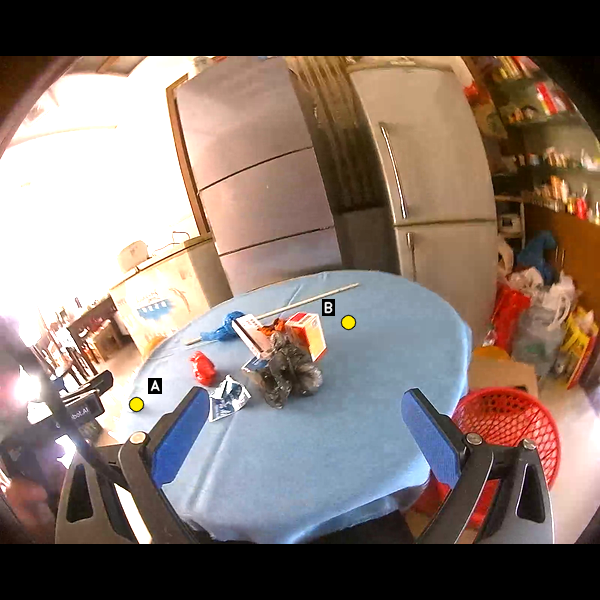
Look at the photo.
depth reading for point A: 41.8 centimeters
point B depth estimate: 52.8 centimeters
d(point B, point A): 55.3 centimeters
